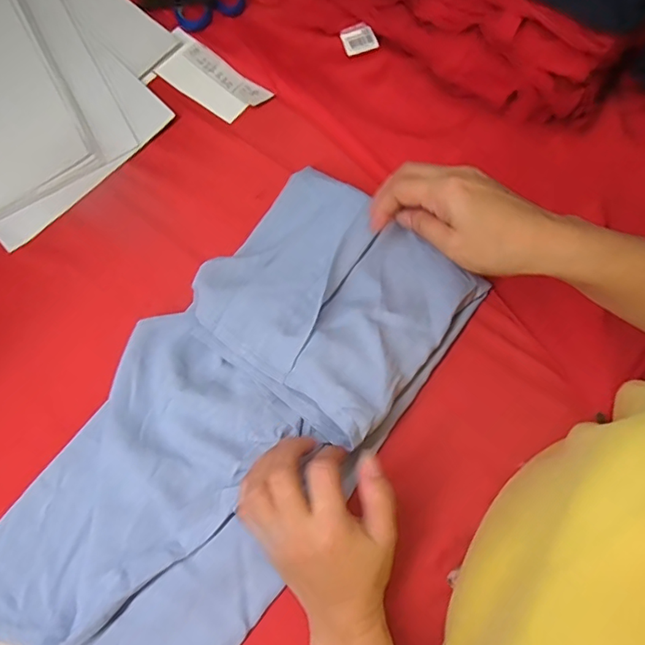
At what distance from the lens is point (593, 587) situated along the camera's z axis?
206 millimetres

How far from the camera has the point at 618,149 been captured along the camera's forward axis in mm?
464

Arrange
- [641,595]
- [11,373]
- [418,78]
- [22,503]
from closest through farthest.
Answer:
1. [641,595]
2. [22,503]
3. [11,373]
4. [418,78]

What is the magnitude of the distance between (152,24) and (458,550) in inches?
22.84

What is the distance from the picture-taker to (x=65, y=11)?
52.1 cm

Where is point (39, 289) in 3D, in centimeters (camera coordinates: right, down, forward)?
(-25.7, -3.0, 44.7)

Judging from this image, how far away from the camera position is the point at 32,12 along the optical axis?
51.8 centimetres

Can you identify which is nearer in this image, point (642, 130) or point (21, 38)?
point (642, 130)

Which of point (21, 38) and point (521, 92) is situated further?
point (21, 38)

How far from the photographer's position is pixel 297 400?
38.0 cm

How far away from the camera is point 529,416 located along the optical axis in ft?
1.322

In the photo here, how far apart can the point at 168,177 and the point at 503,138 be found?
0.318 m

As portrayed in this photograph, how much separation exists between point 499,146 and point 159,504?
1.409 feet

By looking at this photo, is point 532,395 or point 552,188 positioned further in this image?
point 552,188

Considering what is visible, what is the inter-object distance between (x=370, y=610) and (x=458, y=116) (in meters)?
0.421

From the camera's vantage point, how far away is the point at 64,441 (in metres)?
0.424

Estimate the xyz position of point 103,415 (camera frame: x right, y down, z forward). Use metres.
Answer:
(-0.177, 0.075, 0.398)

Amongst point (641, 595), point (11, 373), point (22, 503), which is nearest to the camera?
point (641, 595)

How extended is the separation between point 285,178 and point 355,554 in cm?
32.5

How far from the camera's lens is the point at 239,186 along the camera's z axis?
0.466m

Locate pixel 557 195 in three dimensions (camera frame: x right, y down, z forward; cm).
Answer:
(22.5, -12.1, 47.2)

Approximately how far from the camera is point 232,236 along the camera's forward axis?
17.90 inches

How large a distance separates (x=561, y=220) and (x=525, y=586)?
0.723 feet
